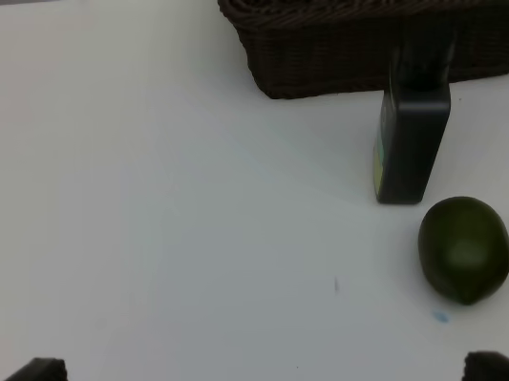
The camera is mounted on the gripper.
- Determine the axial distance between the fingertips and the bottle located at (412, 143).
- About 27.8 cm.
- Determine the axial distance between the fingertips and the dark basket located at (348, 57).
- About 39.1 cm.
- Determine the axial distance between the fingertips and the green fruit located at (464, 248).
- About 23.2 cm.
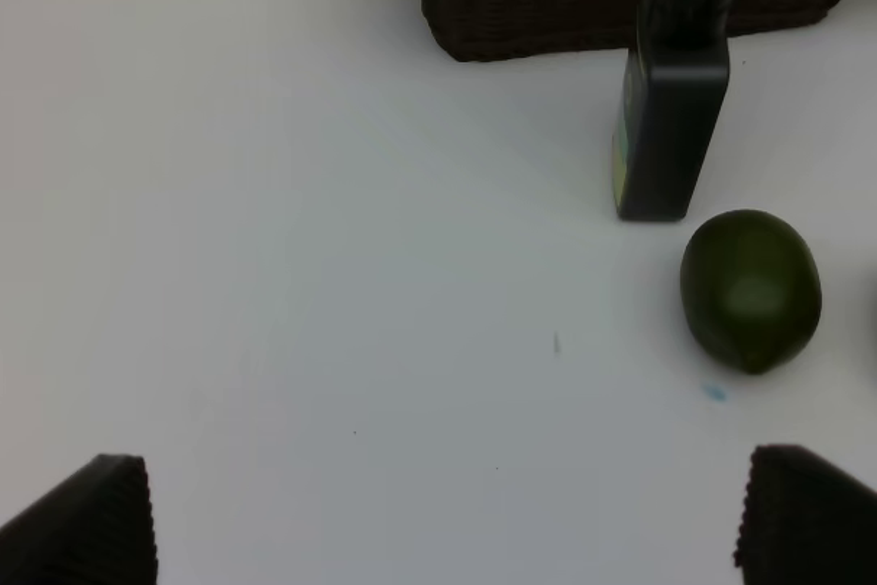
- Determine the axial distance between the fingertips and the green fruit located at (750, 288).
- About 23.2 cm.
